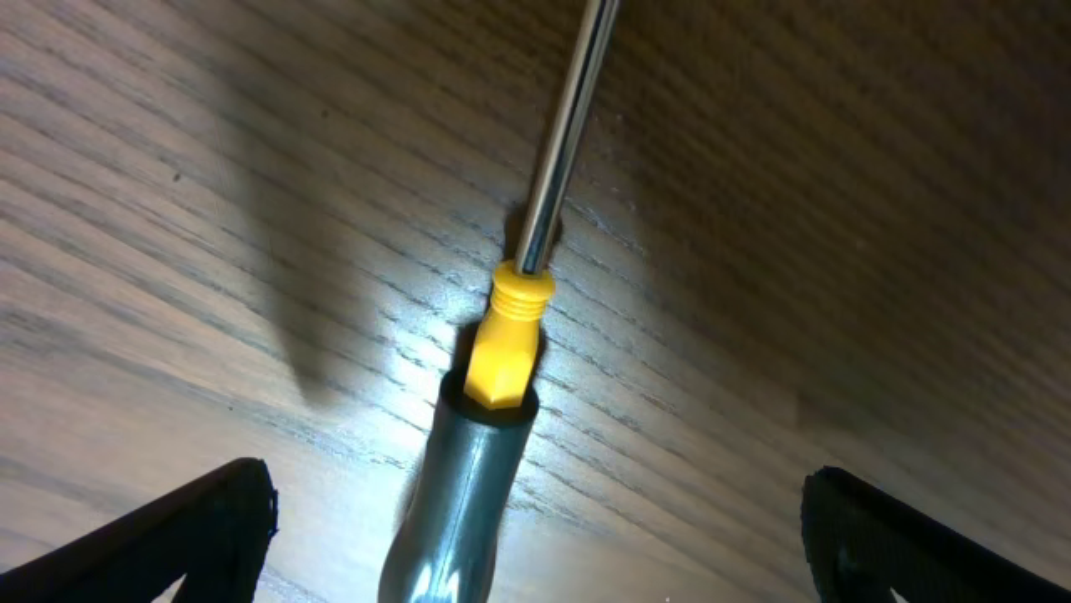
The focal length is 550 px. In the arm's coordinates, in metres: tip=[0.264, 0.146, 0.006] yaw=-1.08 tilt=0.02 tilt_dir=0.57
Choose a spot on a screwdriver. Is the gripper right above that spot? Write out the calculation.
Screwdriver: at (444, 546)
Going straight down, the gripper lands at: (535, 427)
Offset right in the image ≈ -0.017 m
Offset up in the image ≈ -0.016 m
Image right, in the arm's axes = (cos(yaw), sin(yaw)) = (cos(-1.08), sin(-1.08)) = (0.471, -0.882)
Image up, in the arm's axes = (-sin(yaw), cos(yaw)) = (0.882, 0.471)
Move = offset right × image right + offset up × image up = -0.017 × (0.471, -0.882) + (-0.016) × (0.882, 0.471) = (-0.022, 0.007) m
Target = tip + move = (0.264, 0.146) + (-0.022, 0.007) = (0.242, 0.153) m
Distance to move = √((-0.022)² + 0.007²) = 0.023 m
Lined up (within 0.02 m)? 0.023 ≥ 0.02, so no
